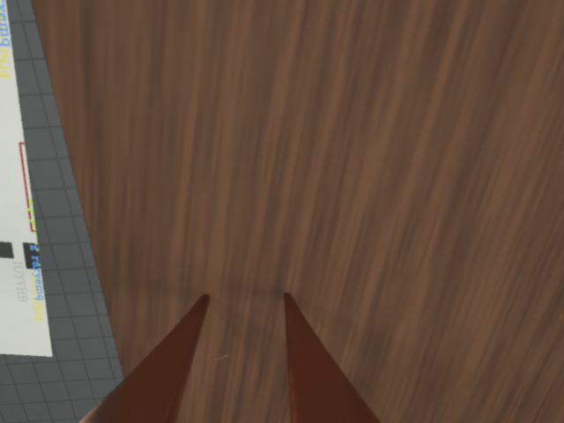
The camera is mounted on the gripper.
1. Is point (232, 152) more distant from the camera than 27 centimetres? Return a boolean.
false
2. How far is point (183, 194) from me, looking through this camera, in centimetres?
11.9
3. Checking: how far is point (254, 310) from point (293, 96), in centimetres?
7.5
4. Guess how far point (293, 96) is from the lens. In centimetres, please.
11.0
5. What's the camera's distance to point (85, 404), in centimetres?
14.5
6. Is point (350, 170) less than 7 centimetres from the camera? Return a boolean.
false
